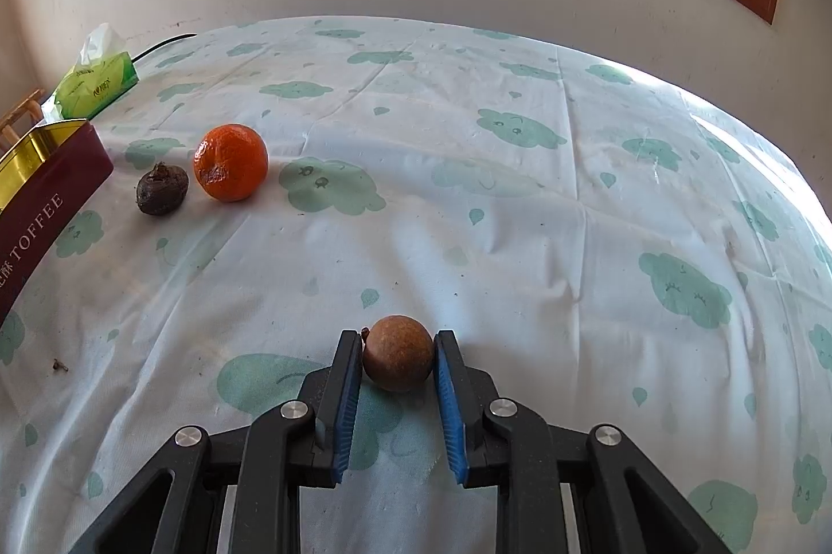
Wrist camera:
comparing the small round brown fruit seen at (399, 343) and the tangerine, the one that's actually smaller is the small round brown fruit.
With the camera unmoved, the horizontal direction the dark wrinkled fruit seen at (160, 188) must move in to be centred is right.
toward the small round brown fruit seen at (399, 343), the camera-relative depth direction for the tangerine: closer
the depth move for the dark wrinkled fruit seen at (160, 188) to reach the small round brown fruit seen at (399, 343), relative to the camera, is closer
